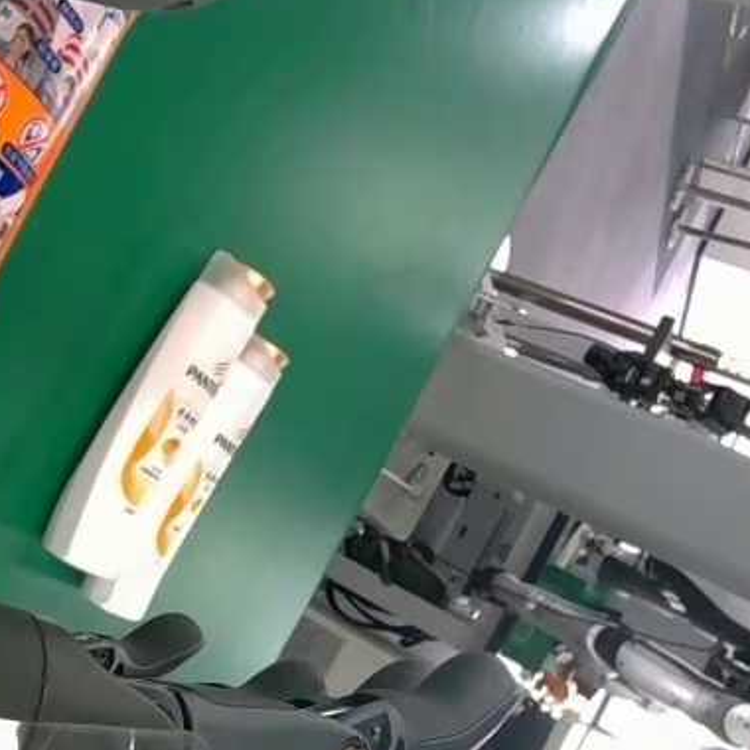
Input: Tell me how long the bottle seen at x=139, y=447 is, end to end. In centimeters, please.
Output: approx. 19.1 cm
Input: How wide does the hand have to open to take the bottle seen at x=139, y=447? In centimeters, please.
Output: approx. 4.5 cm
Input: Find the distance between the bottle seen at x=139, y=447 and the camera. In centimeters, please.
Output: approx. 46.6 cm
